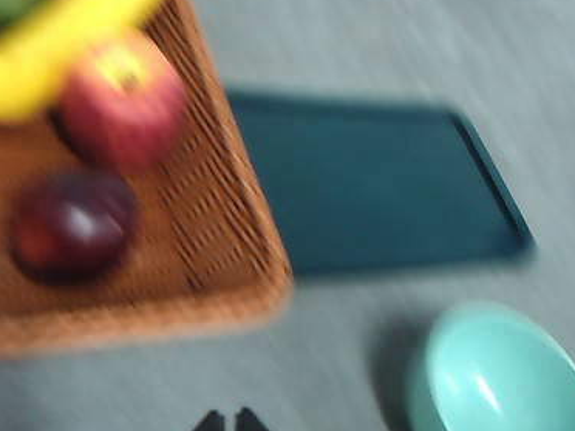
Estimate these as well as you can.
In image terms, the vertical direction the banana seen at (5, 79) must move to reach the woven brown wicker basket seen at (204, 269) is down.
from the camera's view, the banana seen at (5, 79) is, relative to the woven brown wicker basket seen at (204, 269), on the left.
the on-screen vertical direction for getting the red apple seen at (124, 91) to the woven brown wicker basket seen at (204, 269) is down
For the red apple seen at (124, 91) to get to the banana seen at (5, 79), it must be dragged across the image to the left.
